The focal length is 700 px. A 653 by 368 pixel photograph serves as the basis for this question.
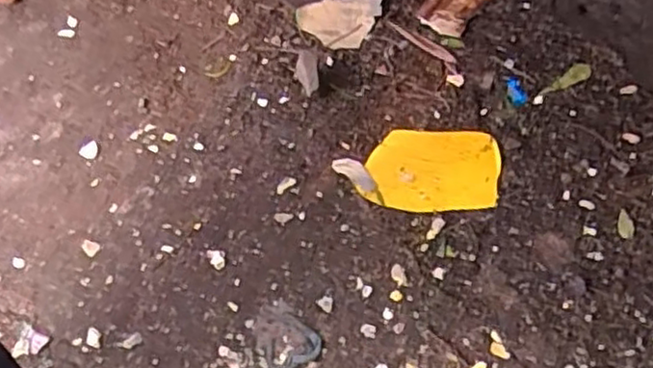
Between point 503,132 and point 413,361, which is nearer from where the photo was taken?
point 413,361

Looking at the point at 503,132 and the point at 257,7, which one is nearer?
the point at 503,132

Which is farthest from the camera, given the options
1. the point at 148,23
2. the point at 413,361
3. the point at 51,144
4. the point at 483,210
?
the point at 148,23

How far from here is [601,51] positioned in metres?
1.15

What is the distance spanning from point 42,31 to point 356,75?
58.5cm

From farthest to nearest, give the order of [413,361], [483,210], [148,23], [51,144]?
1. [148,23]
2. [51,144]
3. [483,210]
4. [413,361]

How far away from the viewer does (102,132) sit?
118.1cm

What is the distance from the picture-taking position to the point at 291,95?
3.875ft

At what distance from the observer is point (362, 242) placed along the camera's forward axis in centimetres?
104.7

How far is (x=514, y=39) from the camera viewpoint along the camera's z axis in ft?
3.95

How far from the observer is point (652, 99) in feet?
3.64

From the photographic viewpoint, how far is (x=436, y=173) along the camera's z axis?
3.577 ft

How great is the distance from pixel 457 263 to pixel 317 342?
23.6cm

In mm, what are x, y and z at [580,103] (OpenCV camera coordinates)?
(414, -131, 1137)

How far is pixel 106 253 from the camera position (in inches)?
41.76

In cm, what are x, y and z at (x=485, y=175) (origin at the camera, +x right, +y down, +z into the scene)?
(24.6, -1.3, 107.8)

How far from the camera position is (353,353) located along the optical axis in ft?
3.16

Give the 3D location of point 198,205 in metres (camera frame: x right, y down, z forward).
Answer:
(-0.200, 0.034, 1.093)

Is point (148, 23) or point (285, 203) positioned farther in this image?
point (148, 23)

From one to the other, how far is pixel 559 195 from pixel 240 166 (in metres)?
0.50

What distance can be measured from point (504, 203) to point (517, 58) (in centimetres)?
27.4

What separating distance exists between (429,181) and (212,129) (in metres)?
0.37

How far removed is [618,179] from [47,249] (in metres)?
0.88
